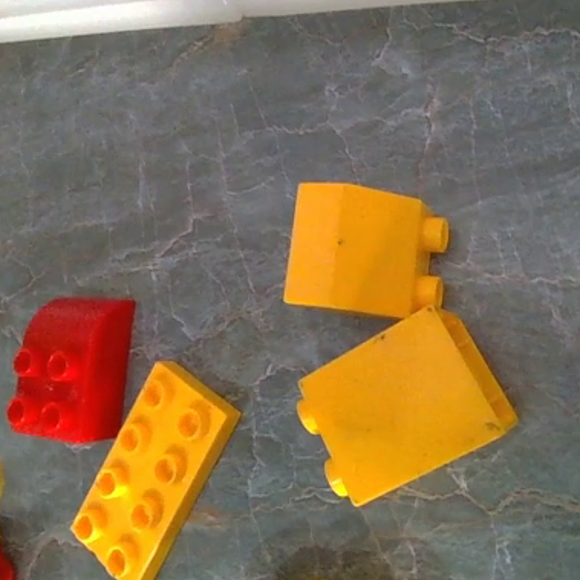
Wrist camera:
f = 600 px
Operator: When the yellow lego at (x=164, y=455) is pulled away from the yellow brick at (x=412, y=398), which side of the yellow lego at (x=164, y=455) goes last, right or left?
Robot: right
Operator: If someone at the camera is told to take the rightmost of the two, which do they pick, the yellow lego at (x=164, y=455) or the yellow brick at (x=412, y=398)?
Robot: the yellow brick
